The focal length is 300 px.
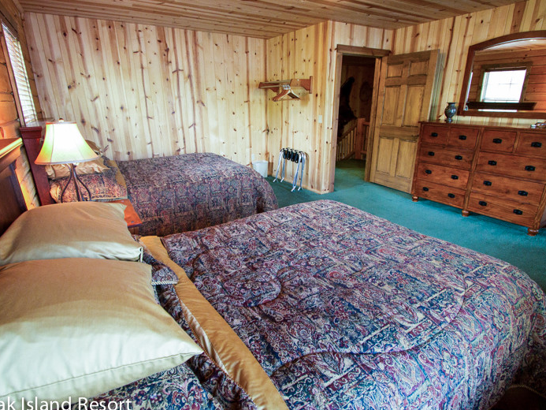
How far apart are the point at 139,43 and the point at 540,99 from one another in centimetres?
517

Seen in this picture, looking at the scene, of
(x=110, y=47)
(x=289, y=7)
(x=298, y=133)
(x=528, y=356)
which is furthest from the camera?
(x=298, y=133)

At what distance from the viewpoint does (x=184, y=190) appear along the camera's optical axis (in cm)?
299

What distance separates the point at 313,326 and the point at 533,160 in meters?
3.48

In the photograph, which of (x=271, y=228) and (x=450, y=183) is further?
(x=450, y=183)

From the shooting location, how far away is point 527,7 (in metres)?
3.28

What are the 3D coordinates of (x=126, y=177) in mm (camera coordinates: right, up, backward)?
(-1582, 302, -3186)

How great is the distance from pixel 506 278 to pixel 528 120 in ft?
10.2

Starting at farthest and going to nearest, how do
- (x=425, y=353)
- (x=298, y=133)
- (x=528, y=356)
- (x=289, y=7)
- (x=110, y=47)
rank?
(x=298, y=133)
(x=110, y=47)
(x=289, y=7)
(x=528, y=356)
(x=425, y=353)

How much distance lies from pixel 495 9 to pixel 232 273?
4404 millimetres

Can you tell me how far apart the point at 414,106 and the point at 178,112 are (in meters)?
3.65

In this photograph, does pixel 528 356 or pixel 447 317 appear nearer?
pixel 447 317

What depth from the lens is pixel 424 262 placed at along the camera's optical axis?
1.49m

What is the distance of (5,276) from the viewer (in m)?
0.78

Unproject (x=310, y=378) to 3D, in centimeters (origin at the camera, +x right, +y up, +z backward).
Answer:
(11, -51, -88)

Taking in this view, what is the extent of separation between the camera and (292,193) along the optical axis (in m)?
4.83

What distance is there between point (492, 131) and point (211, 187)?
10.7 ft

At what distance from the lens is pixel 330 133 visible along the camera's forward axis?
4.59 m

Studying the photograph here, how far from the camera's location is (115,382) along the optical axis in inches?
26.7

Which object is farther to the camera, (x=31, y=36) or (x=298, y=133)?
(x=298, y=133)

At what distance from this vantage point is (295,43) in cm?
474

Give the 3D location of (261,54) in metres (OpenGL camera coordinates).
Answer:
(-0.21, 2.72, -5.33)

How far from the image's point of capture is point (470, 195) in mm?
3728
